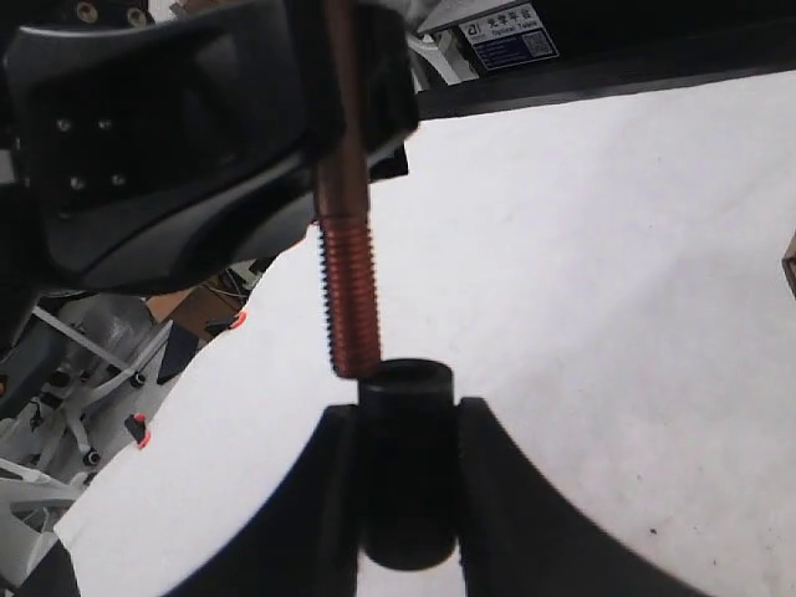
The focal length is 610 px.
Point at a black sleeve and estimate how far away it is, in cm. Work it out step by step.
Position in the image: (404, 478)
Edges: (404, 358), (412, 569)
Apparent size = sqrt((412 - 404)^2 + (569 - 358)^2) = 211 px
Real size ≈ 3.6 cm
Distance = focal length * real size / apparent size = 610 * 3.6 / 211 = 10.4 cm
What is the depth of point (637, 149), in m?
0.465
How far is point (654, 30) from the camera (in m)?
0.596
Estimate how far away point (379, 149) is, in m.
0.104
